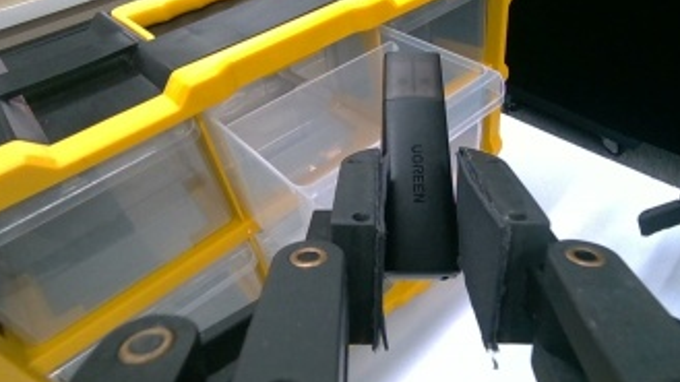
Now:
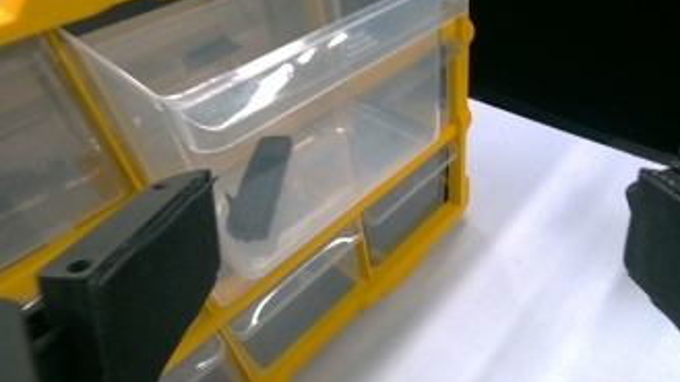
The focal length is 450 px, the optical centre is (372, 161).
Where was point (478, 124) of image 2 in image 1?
[507, 145]
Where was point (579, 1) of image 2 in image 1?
[616, 8]
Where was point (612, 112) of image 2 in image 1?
[643, 119]
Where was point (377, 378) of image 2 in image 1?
[408, 368]
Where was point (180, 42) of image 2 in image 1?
[282, 113]
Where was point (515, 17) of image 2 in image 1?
[550, 21]
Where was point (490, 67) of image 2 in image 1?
[523, 68]
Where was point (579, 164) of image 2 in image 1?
[600, 184]
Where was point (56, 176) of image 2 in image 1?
[186, 208]
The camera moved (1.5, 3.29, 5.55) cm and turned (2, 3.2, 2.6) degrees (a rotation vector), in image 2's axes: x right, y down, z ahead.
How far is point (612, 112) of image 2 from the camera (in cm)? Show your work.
In image 1: (643, 119)
Lens distortion: small
With the camera's turn undone = (643, 119) rotated by (-2, -3.2, -2.6) degrees = (607, 125)
Shift in y = 125 - 112 = 13 px
Pixels from centre = 125 - 161 = -36 px
Depth = (focal length × move down - pixels from centre × move ahead) / shift = (450 × 3.29 - (-36) × 5.55) / 13 = (1480.5 - (-199.8)) / 13 = 1680.3 / 13 = 129.3 cm
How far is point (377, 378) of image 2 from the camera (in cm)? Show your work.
In image 1: (408, 368)
Lens distortion: small
With the camera's turn undone = (408, 368) rotated by (-2, -3.2, -2.6) degrees = (393, 385)
Shift in x = 393 - 377 = 16 px
Pixels from centre = 393 - 372 = 21 px
Depth = (focal length × move right - pixels from centre × move ahead) / shift = (450 × 1.5 - 21 × 5.55) / 16 = (675 - 116.55) / 16 = 558.45 / 16 = 34.9 cm
